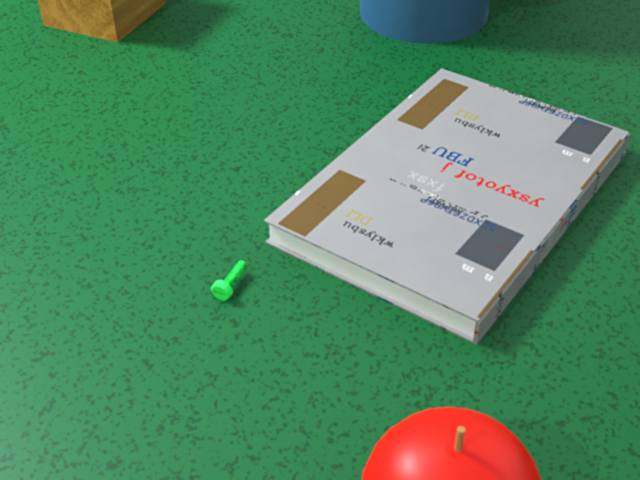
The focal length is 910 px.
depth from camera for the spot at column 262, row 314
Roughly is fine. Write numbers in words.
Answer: Forty-two centimetres
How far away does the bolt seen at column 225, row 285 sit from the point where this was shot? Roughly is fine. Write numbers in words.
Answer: Forty-two centimetres
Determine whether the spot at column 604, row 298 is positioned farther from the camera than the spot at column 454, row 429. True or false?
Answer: True
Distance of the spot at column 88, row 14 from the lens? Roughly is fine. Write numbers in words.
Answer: Sixty centimetres
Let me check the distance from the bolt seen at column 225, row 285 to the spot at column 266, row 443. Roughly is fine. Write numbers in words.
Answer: Eight centimetres
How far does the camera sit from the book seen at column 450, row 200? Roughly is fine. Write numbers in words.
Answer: Forty-five centimetres
